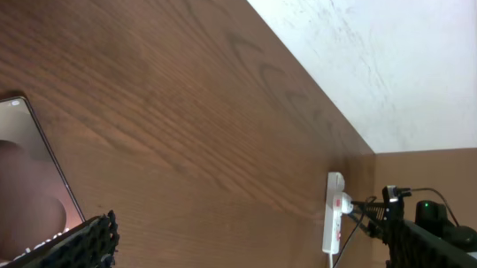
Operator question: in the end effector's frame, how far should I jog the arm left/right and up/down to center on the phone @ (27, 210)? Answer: Go 201 mm to the left and 99 mm down.
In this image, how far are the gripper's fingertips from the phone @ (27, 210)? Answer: About 255 mm from the phone @ (27, 210).
